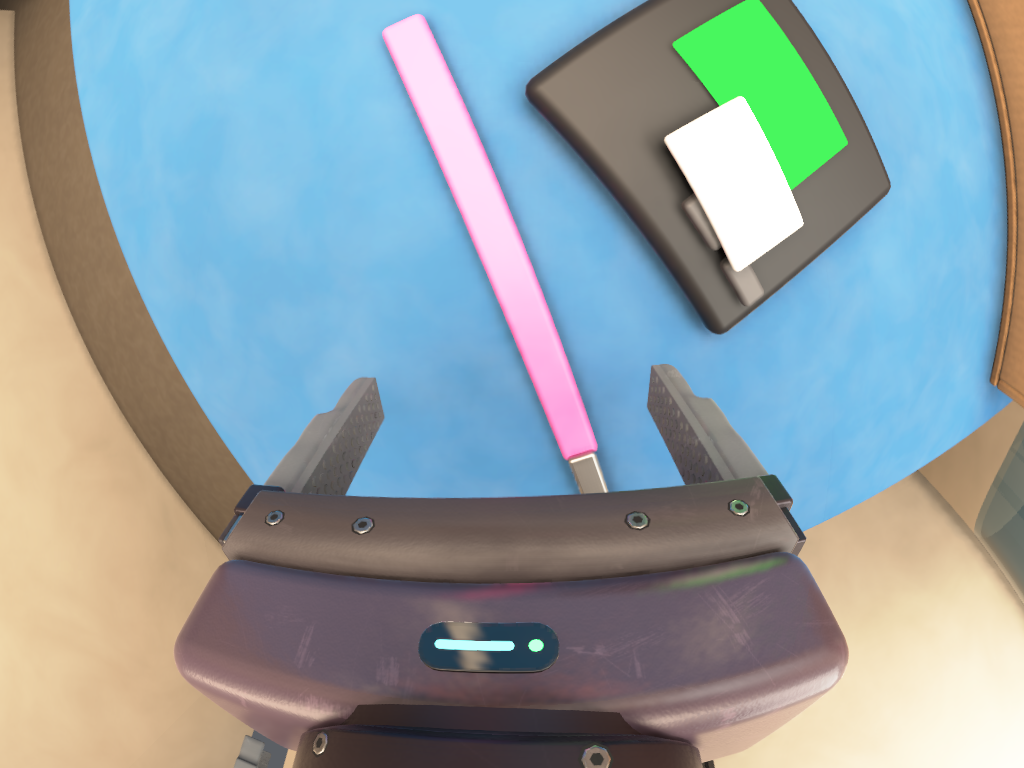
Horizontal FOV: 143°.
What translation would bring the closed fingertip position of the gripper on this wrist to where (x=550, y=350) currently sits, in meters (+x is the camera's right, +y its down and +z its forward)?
(0.019, -0.021, 0.046)

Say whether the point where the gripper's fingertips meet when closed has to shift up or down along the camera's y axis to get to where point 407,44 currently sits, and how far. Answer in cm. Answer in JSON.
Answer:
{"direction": "up", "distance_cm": 16.0}

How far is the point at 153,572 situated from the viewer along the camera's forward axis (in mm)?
1072

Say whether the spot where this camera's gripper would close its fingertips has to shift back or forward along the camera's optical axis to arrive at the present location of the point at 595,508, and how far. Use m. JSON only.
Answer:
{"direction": "back", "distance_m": 0.092}

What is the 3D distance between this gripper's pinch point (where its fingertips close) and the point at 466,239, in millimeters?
83

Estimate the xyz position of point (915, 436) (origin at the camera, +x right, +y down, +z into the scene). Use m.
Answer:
(0.374, 0.049, 0.245)

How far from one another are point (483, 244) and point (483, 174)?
0.110 ft

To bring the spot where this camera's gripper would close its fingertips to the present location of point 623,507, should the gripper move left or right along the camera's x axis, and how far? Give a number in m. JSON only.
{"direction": "right", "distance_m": 0.020}

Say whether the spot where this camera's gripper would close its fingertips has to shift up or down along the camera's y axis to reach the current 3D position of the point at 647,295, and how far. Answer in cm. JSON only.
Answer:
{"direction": "up", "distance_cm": 5.0}

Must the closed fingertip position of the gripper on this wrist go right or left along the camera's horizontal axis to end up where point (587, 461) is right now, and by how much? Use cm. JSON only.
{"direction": "right", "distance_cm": 4.4}

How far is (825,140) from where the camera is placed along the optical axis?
13.7 cm

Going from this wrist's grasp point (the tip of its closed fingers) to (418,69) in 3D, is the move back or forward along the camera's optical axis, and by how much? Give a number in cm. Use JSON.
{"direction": "back", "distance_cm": 1.8}

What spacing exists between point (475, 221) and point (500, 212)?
0.012m

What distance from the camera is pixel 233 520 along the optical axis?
0.272ft

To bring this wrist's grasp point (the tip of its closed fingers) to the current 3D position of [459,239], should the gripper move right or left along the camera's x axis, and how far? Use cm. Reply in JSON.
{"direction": "left", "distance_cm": 2.6}

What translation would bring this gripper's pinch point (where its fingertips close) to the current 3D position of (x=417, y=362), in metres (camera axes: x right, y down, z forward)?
(-0.053, -0.015, 0.059)

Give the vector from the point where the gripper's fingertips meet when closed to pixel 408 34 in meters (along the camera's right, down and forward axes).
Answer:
(-0.048, -0.165, -0.027)

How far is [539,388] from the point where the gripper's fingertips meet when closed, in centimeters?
5.9

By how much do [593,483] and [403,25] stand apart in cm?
27.3

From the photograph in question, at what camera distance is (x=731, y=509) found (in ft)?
0.219
